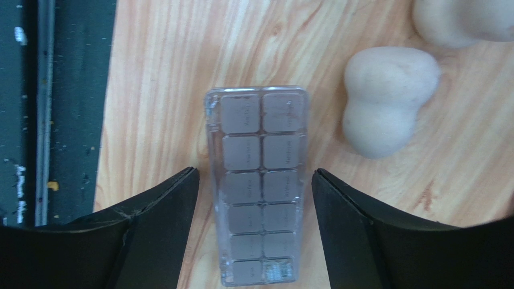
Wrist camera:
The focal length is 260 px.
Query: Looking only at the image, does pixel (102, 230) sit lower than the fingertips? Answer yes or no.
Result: Yes.
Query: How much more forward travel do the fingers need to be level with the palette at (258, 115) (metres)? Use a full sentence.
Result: Only counting the approach direction, the palette at (258, 115) is forward of the fingertip plane by 0.011 metres.
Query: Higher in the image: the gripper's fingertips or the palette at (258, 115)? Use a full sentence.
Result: The palette at (258, 115) is higher in the image.
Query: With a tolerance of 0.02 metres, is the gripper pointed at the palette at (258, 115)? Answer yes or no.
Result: No
